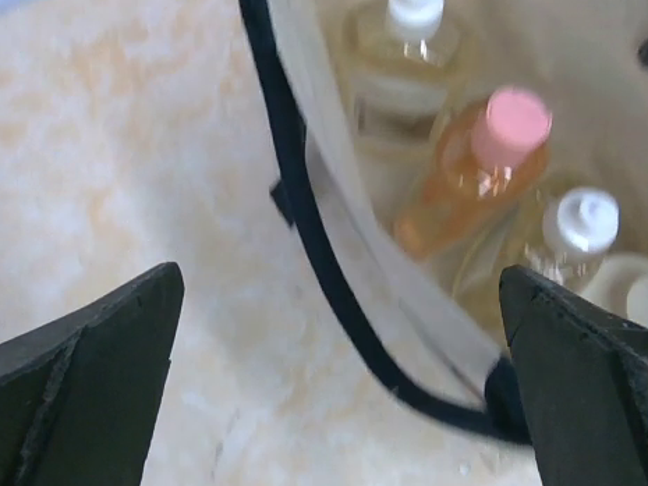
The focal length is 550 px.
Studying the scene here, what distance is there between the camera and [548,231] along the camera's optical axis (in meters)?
0.27

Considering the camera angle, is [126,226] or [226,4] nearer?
[126,226]

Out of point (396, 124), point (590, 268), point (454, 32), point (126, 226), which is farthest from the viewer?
point (126, 226)

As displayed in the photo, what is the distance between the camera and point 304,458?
406 millimetres

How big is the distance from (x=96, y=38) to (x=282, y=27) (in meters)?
0.35

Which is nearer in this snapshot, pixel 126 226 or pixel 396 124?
pixel 396 124

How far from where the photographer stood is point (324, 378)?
0.42m

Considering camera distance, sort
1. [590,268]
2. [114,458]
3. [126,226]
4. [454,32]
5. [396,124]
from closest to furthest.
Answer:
[114,458] < [590,268] < [454,32] < [396,124] < [126,226]

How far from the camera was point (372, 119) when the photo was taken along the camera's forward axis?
0.38 m

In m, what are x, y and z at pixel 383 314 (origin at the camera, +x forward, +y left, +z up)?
(0.427, -0.047, -0.055)

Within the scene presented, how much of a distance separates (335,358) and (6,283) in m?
0.27

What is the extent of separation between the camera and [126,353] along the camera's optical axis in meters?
0.12

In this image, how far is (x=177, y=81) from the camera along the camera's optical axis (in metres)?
0.48

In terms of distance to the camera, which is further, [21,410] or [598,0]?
[598,0]

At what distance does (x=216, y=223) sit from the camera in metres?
0.45

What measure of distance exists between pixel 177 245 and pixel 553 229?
29.2 cm

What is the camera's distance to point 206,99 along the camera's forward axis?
473 mm

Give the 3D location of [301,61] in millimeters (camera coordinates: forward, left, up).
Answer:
(220, 9, 75)

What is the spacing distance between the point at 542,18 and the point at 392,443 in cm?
31.2

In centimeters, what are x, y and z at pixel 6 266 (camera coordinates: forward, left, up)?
(44.0, 25.4, -1.9)

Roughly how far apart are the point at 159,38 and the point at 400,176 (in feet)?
0.83

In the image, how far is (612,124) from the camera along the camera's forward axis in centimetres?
33.3

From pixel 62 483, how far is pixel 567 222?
236 mm
